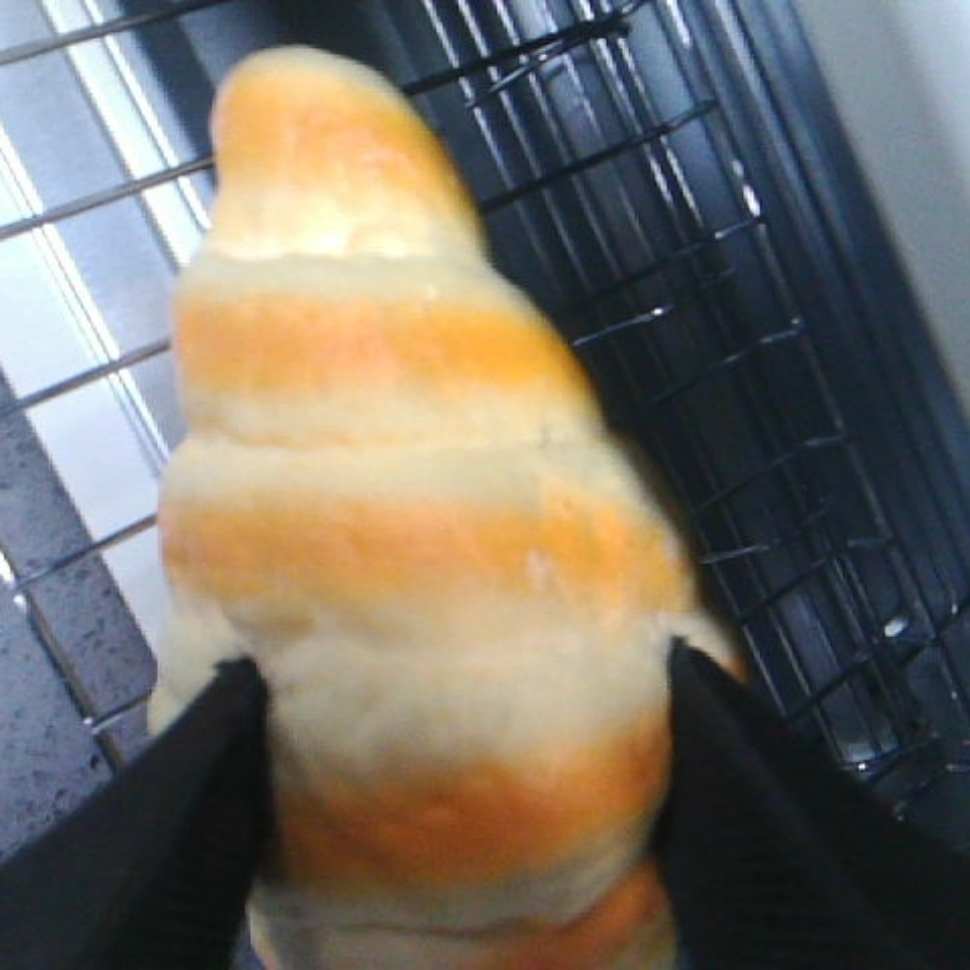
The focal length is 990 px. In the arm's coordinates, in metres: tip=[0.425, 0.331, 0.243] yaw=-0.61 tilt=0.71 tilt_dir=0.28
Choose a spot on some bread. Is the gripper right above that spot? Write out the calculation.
Bread: pixel (409, 516)
Where the gripper would land: (478, 732)
Error right in the image ≈ -0.015 m
Error up in the image ≈ 0.024 m
Image right, in the arm's axes = (cos(yaw), sin(yaw)) = (cos(-0.61), sin(-0.61)) = (0.820, -0.573)
Image up, in the arm's axes = (-sin(yaw), cos(yaw)) = (0.573, 0.820)
Move = error right * image right + error up * image up = -0.015 * (0.820, -0.573) + 0.024 * (0.573, 0.820) = (0.001, 0.028) m
Goal = tip + move = (0.425, 0.331) + (0.001, 0.028) = (0.426, 0.359) m
Length of the move = sqrt(0.001^2 + 0.028^2) = 0.028 m
Lined up (within 0.02 m)? 0.028 >= 0.02, so no
